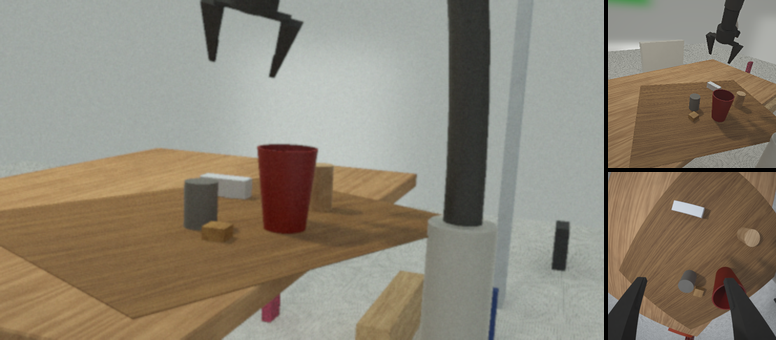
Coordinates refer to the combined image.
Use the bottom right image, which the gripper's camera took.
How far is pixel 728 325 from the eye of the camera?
1.584 meters

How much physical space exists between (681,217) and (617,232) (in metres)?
0.268

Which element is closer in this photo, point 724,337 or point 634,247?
point 634,247

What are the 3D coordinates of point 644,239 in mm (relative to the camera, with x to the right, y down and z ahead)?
(-159, -56, 320)

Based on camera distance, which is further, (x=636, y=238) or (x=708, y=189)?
(x=636, y=238)

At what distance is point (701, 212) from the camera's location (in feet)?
0.780

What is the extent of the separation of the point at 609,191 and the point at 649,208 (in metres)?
0.244

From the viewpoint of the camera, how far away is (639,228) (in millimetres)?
312

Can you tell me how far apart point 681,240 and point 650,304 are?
0.334 m

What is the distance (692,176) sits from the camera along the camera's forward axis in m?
0.235

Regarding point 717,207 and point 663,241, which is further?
point 663,241

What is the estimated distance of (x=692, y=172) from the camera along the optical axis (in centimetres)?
23.1

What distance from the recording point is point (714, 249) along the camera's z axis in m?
0.293

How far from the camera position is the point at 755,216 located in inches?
9.57

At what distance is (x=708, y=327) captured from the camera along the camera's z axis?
167.4 centimetres

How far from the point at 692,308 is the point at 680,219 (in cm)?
32.7

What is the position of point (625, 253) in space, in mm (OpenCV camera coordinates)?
(-260, -8, 355)
